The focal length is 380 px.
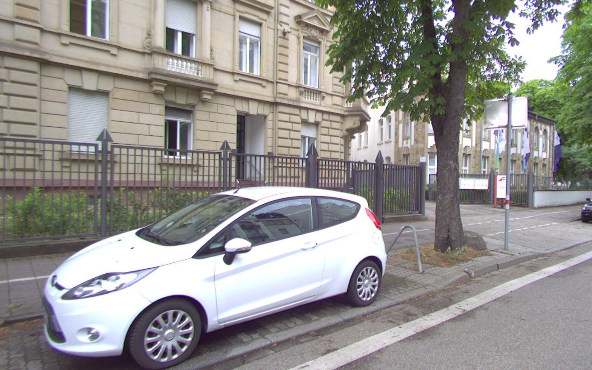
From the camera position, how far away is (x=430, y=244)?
8065 millimetres

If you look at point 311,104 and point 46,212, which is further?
point 311,104

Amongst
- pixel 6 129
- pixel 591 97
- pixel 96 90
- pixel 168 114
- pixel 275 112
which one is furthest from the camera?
pixel 591 97

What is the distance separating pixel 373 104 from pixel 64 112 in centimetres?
961

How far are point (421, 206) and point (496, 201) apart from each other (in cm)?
874

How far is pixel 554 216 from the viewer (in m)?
16.3

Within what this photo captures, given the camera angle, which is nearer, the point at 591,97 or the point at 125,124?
the point at 125,124

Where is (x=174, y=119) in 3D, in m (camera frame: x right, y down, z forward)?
(-4.56, -2.39, 14.39)

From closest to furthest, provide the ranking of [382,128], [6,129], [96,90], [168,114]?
[6,129] < [96,90] < [168,114] < [382,128]

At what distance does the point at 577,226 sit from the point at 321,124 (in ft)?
36.9

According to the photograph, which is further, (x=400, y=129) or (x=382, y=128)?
(x=382, y=128)

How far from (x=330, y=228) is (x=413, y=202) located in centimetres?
1085

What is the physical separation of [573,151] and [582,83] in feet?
90.7

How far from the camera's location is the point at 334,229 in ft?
14.5

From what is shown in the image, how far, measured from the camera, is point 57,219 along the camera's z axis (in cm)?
840

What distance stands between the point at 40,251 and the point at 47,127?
6.59 meters

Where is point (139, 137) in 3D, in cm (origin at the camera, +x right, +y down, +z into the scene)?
(-543, -161, 1341)

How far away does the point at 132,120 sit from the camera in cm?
1323

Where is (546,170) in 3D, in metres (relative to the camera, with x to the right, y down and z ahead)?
(26.35, -1.50, 38.17)

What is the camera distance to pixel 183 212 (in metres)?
4.64

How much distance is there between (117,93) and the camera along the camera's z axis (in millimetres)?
12964

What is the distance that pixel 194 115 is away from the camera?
14655mm

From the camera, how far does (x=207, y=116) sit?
14.9 m
